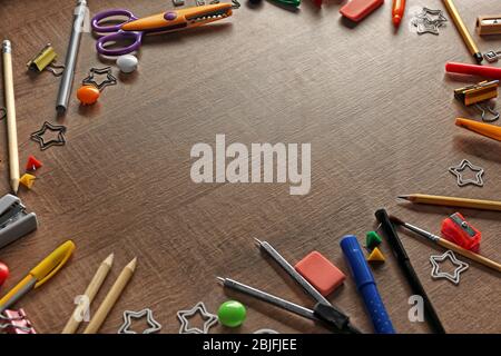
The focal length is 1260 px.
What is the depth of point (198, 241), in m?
1.236
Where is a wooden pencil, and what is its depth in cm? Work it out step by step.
Pixel: (88, 295)
Endpoints: (66, 333), (113, 254)
Size in pixels = √((113 - 66)² + (333 - 254)²) = 92 px
True size ≈ 8.6 cm
Distance from the camera = focal length · true size / size in pixels = 1260 · 8.6 / 92 = 117.8 cm
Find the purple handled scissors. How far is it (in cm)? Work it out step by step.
Pixel: (151, 25)
Endpoints: (99, 36), (231, 9)
Size in pixels = √((231 - 99)² + (36 - 9)²) = 135 px
True size ≈ 15.3 cm
Distance from the camera = focal length · true size / size in pixels = 1260 · 15.3 / 135 = 142.8 cm
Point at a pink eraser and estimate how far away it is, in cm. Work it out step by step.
Pixel: (320, 273)
Endpoints: (302, 259), (340, 285)
Size in pixels = √((340 - 302)² + (285 - 259)²) = 46 px
True size ≈ 4.4 cm
Distance from the camera = focal length · true size / size in pixels = 1260 · 4.4 / 46 = 120.5 cm
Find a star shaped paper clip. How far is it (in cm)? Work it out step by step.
Pixel: (138, 316)
Endpoints: (124, 322), (159, 324)
Size in pixels = √((159 - 124)² + (324 - 322)²) = 35 px
True size ≈ 3.3 cm
Distance from the camera = focal length · true size / size in pixels = 1260 · 3.3 / 35 = 118.8 cm
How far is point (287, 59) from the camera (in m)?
1.420
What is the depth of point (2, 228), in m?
1.225
